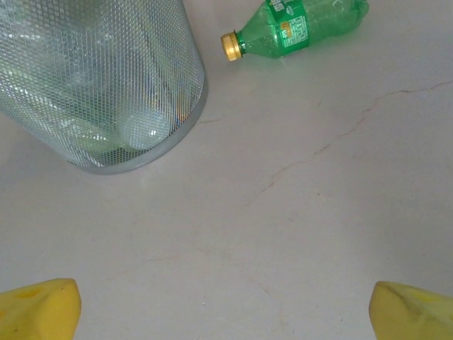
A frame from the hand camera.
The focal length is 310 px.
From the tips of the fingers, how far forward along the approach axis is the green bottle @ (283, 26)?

roughly 296 millimeters

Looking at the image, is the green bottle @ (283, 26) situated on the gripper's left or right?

right

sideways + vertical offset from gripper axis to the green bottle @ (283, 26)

right by 62 millimeters / up by 79 millimeters

